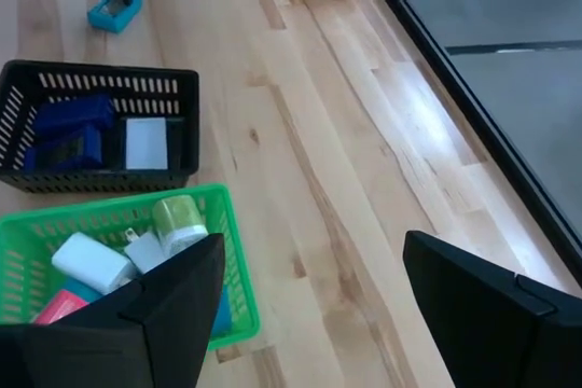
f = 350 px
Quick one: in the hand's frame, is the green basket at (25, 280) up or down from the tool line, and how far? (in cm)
The gripper should go 8.4 centimeters down.

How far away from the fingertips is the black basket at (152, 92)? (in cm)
approx 28.6 centimeters

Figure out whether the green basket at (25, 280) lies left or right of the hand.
Looks like left.

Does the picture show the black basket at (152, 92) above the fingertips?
Yes.

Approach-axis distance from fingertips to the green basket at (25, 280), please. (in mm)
That'd be 103 millimeters.

